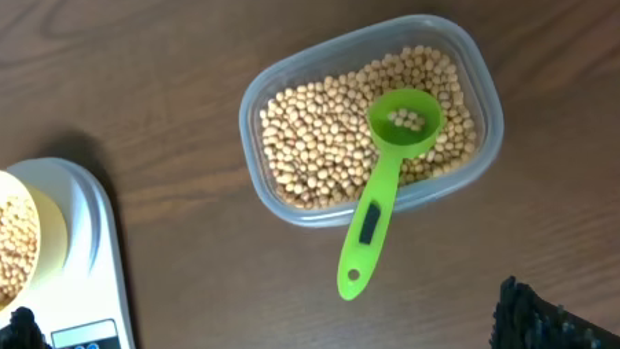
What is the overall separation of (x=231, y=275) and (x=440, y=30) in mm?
239

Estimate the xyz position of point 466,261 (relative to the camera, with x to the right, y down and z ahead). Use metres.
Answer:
(0.111, 0.063, 0.335)

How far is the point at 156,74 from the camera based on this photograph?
0.418m

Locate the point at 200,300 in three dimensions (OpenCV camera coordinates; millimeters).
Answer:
(-93, 106, 367)

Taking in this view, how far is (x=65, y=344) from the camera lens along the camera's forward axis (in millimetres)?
361

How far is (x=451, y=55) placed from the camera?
0.996 feet

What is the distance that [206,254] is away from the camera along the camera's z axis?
37.3 cm

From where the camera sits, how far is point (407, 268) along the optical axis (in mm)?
341

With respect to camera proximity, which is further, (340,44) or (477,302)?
(477,302)

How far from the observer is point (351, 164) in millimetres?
316

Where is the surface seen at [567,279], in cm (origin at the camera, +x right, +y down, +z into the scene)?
(17.2, 7.1, 32.1)

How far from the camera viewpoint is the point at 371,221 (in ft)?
0.880

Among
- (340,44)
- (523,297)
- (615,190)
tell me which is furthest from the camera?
(615,190)

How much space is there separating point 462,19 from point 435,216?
0.517 ft

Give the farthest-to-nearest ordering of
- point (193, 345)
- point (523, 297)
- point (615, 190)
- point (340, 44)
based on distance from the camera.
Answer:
point (193, 345) → point (615, 190) → point (340, 44) → point (523, 297)

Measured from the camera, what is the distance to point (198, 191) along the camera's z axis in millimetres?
386

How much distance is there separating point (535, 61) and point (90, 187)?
1.236 ft

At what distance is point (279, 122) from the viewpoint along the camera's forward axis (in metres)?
0.321

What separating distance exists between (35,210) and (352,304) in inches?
9.94

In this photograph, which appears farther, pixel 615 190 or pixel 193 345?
pixel 193 345

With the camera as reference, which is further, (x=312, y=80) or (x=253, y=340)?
(x=253, y=340)

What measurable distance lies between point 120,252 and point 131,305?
4.9 centimetres

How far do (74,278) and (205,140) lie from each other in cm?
16.3
